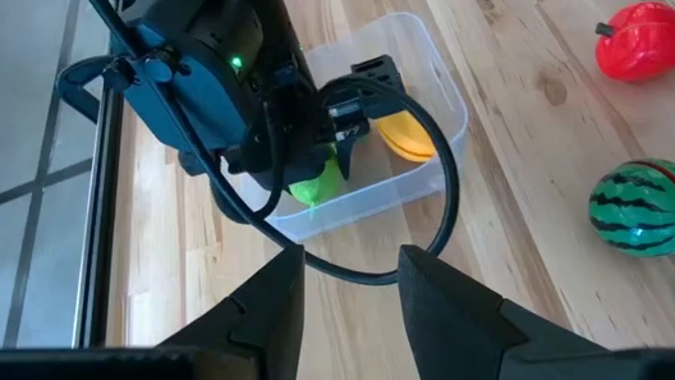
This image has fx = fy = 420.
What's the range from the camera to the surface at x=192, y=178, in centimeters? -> ~44.0 cm
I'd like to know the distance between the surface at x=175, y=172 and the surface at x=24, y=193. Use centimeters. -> ~207.5 cm
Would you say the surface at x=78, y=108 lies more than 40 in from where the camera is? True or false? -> false
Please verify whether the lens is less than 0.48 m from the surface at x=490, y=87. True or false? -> true
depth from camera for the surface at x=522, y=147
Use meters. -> ~0.345 m
